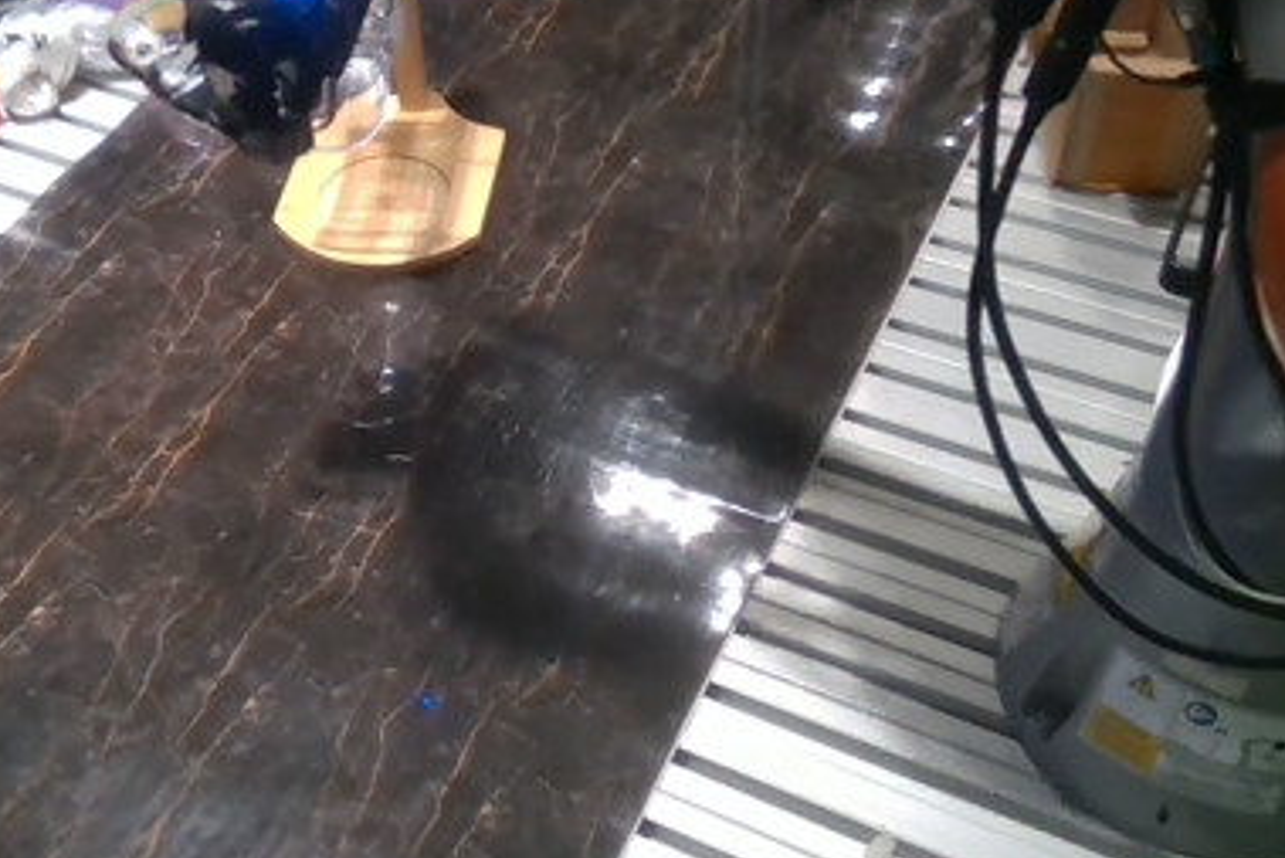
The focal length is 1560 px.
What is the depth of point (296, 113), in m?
0.851
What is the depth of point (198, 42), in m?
0.768
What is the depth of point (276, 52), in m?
0.803
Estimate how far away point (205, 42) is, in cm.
76.7
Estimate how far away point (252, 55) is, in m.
0.781
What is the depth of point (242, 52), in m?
0.786
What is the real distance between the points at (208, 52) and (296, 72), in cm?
6.0
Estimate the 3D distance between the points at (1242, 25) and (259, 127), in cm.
51.3
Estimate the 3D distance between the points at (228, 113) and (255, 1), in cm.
8.8
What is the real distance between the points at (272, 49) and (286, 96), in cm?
5.4
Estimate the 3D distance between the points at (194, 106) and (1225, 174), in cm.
49.1
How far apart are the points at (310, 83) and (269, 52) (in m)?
0.050
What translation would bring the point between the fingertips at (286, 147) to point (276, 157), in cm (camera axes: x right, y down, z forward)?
-0.4, 0.8, -1.3
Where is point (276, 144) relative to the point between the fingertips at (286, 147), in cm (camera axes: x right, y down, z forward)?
-0.1, 0.3, -2.6
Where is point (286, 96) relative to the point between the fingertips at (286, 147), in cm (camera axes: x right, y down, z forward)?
0.5, -2.3, -2.9
